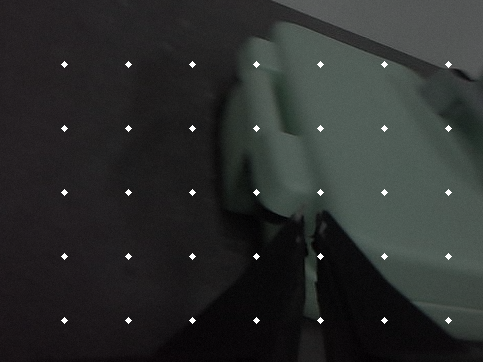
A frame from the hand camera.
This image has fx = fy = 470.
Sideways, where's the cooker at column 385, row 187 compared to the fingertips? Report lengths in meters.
0.041 m right
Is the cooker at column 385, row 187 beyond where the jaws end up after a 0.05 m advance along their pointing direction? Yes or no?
Yes
